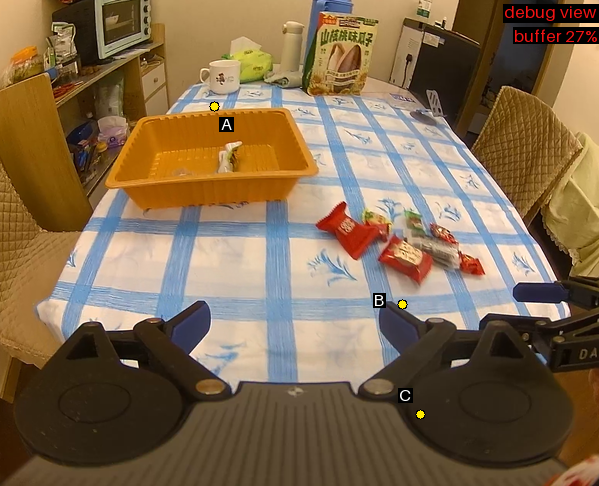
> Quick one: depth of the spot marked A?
About 61.4 cm.
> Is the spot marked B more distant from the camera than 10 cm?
Yep.
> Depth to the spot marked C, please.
About 4.8 cm.
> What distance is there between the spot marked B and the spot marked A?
About 59.6 cm.
